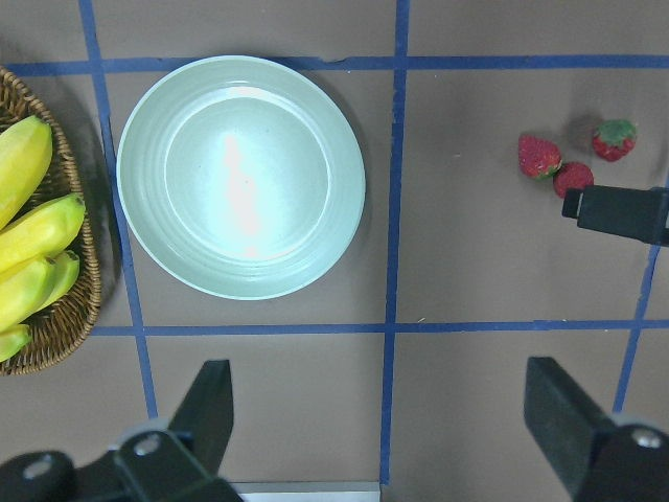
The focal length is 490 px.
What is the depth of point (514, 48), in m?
0.381
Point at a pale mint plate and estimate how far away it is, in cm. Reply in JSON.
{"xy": [240, 173], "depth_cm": 40.6}
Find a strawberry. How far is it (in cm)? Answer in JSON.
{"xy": [614, 138], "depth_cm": 38.1}
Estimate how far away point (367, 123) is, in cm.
40.0
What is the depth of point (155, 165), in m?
0.397
